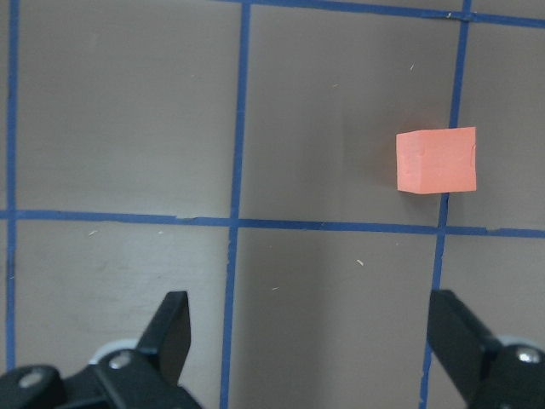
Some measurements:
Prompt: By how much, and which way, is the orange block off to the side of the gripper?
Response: Right: 13.7 cm.

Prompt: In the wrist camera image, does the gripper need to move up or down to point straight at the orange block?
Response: Up.

